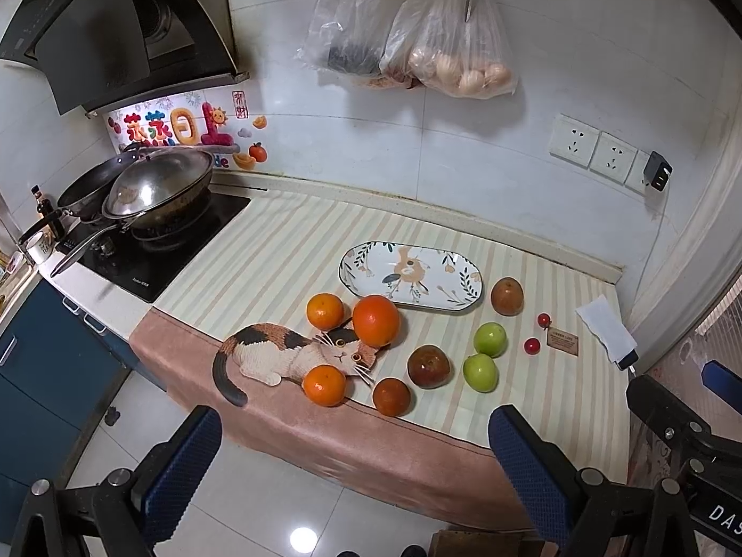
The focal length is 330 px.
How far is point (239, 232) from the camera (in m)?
0.76
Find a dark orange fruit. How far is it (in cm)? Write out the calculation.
Location: (391, 396)
Edge pixels: (393, 377), (393, 417)
Apparent size = 417 - 377 = 40 px
Actual size ≈ 5.8 cm
Distance from the camera = focal length · actual size / apparent size = 330 · 5.8 / 40 = 47.9 cm
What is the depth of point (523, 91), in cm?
43.9
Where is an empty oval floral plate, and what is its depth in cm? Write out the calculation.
Location: (411, 276)
Edge pixels: (339, 266), (484, 287)
Apparent size = √((484 - 339)² + (287 - 266)²) = 147 px
Actual size ≈ 28.5 cm
Distance from the camera = focal length · actual size / apparent size = 330 · 28.5 / 147 = 64.0 cm
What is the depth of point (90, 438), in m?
1.13
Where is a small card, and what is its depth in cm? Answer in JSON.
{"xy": [563, 340], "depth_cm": 54.0}
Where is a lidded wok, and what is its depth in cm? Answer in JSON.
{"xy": [154, 190], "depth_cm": 61.0}
